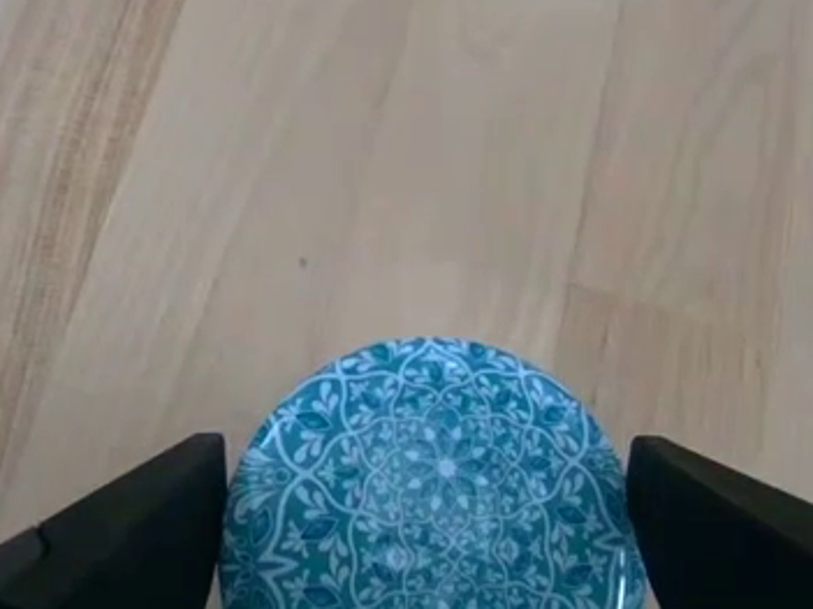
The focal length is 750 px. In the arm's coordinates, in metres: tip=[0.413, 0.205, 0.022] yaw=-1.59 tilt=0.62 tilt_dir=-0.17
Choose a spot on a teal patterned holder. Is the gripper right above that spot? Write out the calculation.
Teal patterned holder: at (434, 540)
Spot straight below the gripper: (438, 469)
Error right in the picture ≈ -0.002 m
Error up in the picture ≈ -0.010 m
Picture right, in the arm's axes = (cos(yaw), sin(yaw)) = (cos(-1.59), sin(-1.59)) = (-0.019, -1.000)
Picture up, in the arm's axes = (-sin(yaw), cos(yaw)) = (1.000, -0.019)
Move = error right × picture right + error up × picture up = -0.002 × (-0.019, -1.000) + (-0.010) × (1.000, -0.019) = (-0.010, 0.002) m
Target = tip + move = (0.413, 0.205) + (-0.010, 0.002) = (0.403, 0.207) m
Length of the move = √((-0.010)² + 0.002²) = 0.010 m
Lined up (within 0.02 m)? 0.010 < 0.02, so yes
